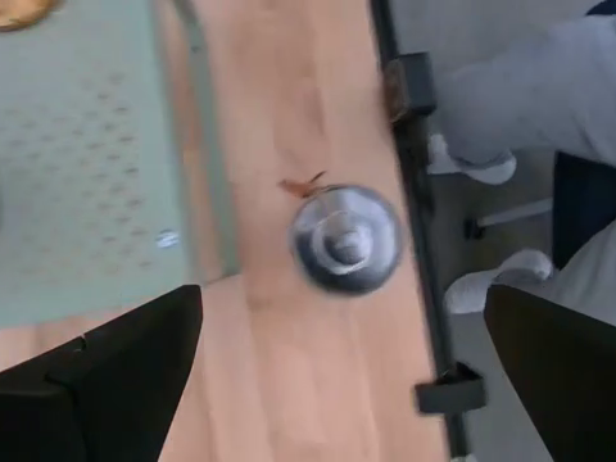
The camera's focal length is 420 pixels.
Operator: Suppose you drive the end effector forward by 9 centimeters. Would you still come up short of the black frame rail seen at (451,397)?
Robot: yep
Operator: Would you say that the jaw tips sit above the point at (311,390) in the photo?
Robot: yep
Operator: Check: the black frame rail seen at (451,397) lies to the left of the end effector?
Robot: nope
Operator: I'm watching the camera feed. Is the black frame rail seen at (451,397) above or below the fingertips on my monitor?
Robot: below
